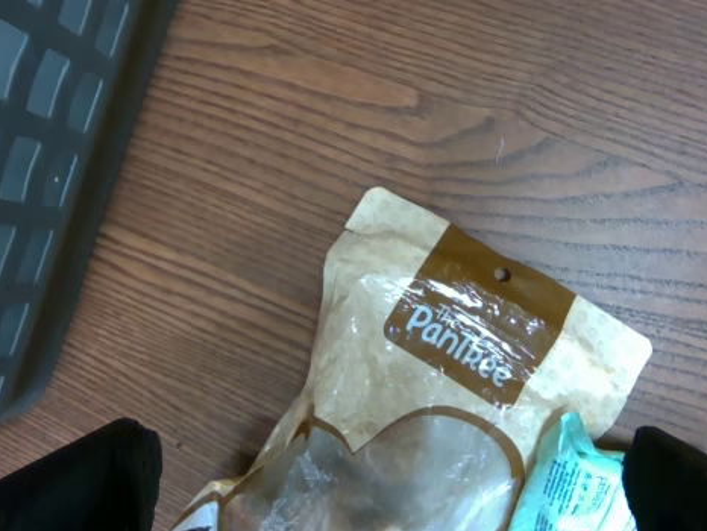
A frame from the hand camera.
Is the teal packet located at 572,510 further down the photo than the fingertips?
yes

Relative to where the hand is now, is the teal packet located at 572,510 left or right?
right

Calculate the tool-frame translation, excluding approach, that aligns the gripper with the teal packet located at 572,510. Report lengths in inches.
right by 3.1in, down by 4.2in

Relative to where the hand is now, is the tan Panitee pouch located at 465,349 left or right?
right

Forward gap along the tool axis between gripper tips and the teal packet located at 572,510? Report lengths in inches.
2.7in

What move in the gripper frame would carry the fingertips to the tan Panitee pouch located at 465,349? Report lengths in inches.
right by 1.4in, down by 2.2in, forward by 4.5in

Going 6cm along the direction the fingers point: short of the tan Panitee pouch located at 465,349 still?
yes

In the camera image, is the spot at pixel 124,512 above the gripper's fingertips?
no

